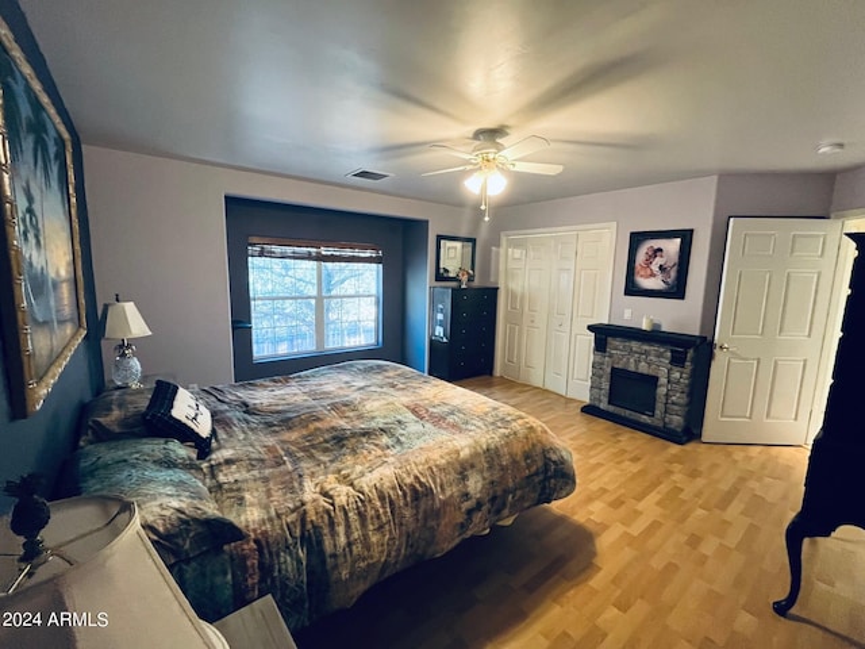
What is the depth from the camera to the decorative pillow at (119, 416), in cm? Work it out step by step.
Edges: (78, 444), (151, 388)
Physical size parallel to the image plane ≈ 44.3 cm
Size in the image = √((151 − 78)² + (444 − 388)²) = 92 px
Focal length ≈ 370 px
Depth = focal length × physical size / size in the image = 370 × 44.3 / 92 = 178.2 cm
